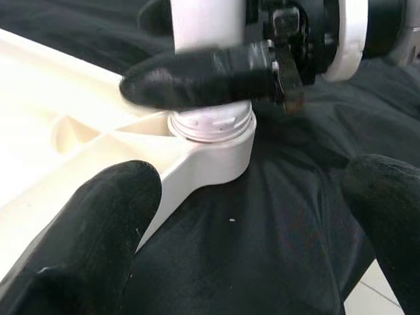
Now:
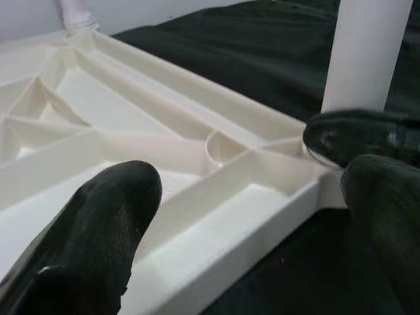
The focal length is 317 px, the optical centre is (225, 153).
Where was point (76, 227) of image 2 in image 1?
on the gripper
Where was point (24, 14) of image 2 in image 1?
out of view
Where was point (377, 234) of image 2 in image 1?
on the gripper
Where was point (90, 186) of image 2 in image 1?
on the gripper
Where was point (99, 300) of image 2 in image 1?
on the gripper
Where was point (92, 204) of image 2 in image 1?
on the gripper
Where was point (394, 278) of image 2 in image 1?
on the gripper
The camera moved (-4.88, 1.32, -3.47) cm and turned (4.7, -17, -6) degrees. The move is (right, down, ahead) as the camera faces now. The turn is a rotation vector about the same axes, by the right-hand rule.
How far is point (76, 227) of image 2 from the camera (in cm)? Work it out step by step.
In image 1: it moves with the camera, so can't triangulate
Estimated depth ≈ 6.2 cm
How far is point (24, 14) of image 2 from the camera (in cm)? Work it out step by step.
In image 1: out of view, so can't triangulate
Estimated depth ≈ 49.8 cm
